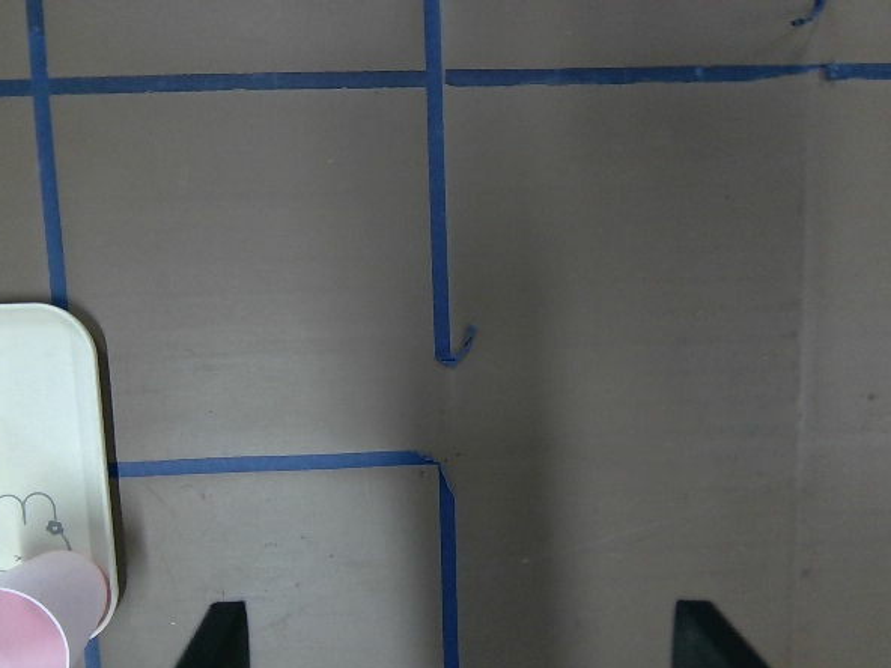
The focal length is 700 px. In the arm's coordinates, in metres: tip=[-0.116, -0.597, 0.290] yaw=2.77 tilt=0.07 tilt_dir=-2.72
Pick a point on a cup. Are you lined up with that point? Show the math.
Cup: at (6, 640)
Going straight down, the gripper lands at: (413, 424)
Error right in the image ≈ -0.255 m
Error up in the image ≈ -0.125 m
Image right, in the arm's axes = (cos(yaw), sin(yaw)) = (cos(2.77), sin(2.77)) = (-0.932, 0.363)
Image up, in the arm's axes = (-sin(yaw), cos(yaw)) = (-0.363, -0.932)
Move = error right × image right + error up × image up = -0.255 × (-0.932, 0.363) + (-0.125) × (-0.363, -0.932) = (0.283, 0.024) m
New position = tip + move = (-0.116, -0.597) + (0.283, 0.024) = (0.167, -0.573) m
Distance to move = √(0.283² + 0.024²) = 0.284 m
Lined up (within 0.02 m)? 0.284 ≥ 0.02, so no
